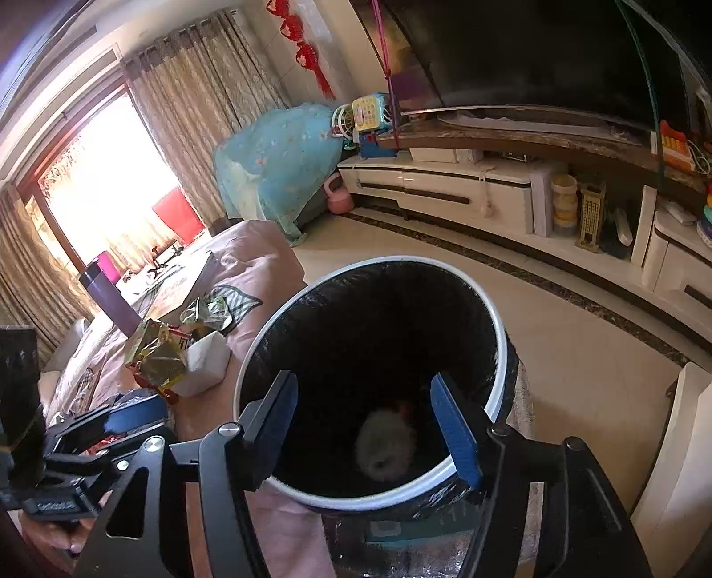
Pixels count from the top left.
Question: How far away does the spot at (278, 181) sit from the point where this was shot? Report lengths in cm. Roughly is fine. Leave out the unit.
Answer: 138

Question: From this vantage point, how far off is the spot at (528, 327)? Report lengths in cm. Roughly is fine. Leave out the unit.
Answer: 65

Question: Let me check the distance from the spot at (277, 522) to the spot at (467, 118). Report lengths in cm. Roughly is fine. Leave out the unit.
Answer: 113

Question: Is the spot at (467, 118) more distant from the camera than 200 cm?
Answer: No.

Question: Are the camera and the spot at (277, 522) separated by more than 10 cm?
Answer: Yes.

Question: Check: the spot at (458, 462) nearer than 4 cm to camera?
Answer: No.

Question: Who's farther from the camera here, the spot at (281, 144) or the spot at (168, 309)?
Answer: spot at (281, 144)

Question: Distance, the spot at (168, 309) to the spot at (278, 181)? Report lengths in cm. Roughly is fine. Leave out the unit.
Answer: 124

